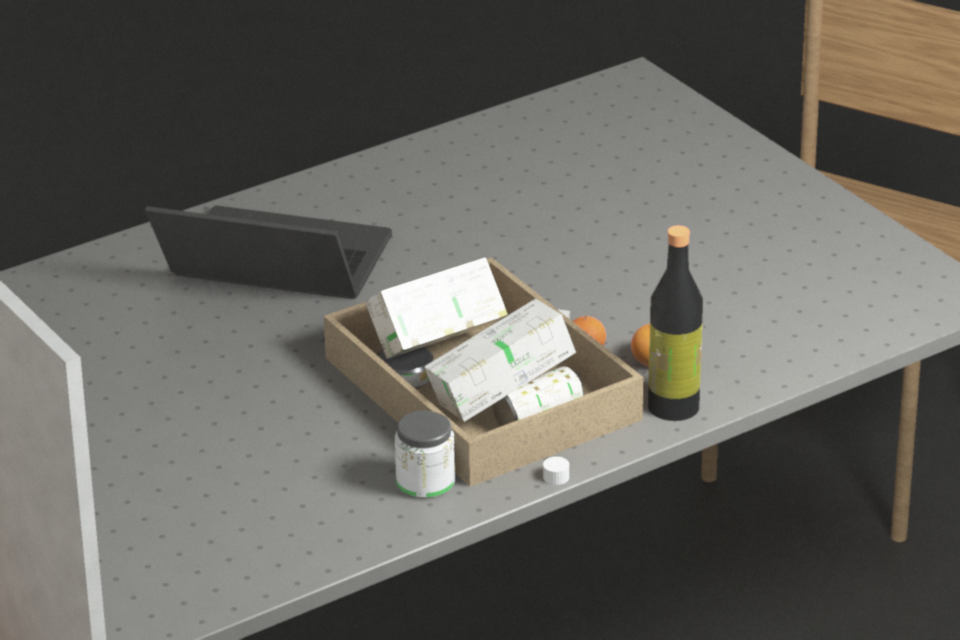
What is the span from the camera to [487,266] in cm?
476.3

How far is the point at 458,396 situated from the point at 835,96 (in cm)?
151.7

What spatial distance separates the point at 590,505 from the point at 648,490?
11.7 cm

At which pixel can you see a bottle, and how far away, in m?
(675, 336), 4.572 m

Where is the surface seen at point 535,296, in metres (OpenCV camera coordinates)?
(0.084, -0.035, 4.802)

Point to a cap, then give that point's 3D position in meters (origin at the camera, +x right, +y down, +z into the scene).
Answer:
(556,470), at (0.108, 0.213, 4.510)

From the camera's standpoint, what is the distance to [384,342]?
4.72m

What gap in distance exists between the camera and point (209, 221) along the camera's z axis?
4.82 m

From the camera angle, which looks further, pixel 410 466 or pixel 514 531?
pixel 514 531

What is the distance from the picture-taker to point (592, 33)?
737.9 cm

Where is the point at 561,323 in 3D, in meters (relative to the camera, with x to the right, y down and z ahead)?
(0.117, 0.005, 4.594)

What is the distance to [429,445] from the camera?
4445 mm

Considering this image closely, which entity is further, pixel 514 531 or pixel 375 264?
pixel 514 531

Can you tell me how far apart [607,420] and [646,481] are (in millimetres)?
1280

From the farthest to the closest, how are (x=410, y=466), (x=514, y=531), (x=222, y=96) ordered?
1. (x=222, y=96)
2. (x=514, y=531)
3. (x=410, y=466)

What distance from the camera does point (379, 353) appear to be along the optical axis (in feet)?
15.56

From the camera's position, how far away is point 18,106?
7.11 m

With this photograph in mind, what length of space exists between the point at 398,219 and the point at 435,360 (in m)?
0.59

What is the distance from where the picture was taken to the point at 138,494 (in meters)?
4.51
